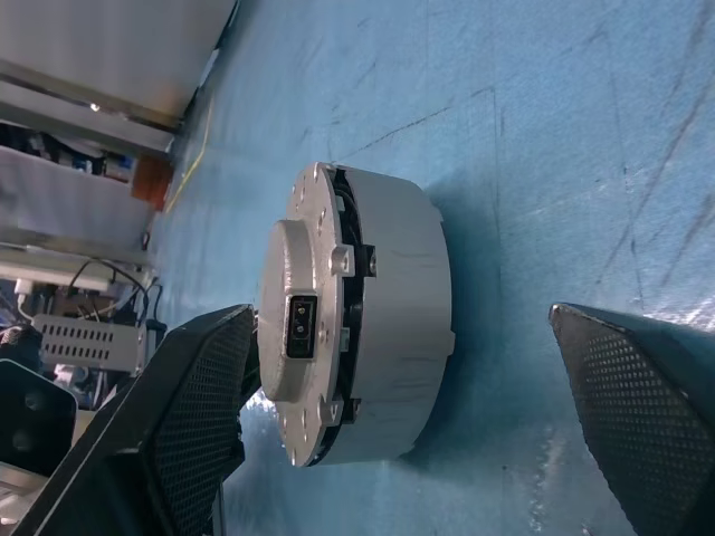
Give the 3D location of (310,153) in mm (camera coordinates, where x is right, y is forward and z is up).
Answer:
(-26, 269, 70)

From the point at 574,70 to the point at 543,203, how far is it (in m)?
0.036

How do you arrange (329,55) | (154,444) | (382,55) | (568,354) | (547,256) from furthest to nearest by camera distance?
1. (329,55)
2. (382,55)
3. (547,256)
4. (568,354)
5. (154,444)

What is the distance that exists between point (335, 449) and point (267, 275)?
2.23 inches

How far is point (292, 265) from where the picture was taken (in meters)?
0.119

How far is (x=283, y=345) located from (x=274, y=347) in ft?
0.033

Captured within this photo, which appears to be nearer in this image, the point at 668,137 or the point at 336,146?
the point at 668,137

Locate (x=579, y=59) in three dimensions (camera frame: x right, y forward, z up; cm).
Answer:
(5.9, 11.5, 5.5)

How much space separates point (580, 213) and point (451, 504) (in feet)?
0.281

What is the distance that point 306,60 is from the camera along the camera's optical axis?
0.305 meters

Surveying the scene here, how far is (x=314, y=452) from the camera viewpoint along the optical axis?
112 millimetres

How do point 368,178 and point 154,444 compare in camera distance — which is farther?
point 368,178

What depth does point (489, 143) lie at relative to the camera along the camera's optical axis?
0.138 meters

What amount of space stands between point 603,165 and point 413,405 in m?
0.074

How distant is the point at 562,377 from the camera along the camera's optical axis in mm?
103

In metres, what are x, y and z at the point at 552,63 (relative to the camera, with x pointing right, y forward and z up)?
(0.055, 0.122, 0.057)

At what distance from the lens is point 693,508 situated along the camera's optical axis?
6.1 centimetres

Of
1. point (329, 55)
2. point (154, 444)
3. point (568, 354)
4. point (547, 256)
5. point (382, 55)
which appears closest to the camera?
point (154, 444)

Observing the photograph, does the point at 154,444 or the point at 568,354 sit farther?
the point at 568,354

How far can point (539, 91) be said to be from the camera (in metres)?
0.125

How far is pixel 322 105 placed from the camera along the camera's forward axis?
26.7cm

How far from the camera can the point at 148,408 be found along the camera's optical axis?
0.063 meters

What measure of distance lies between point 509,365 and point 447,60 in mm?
115
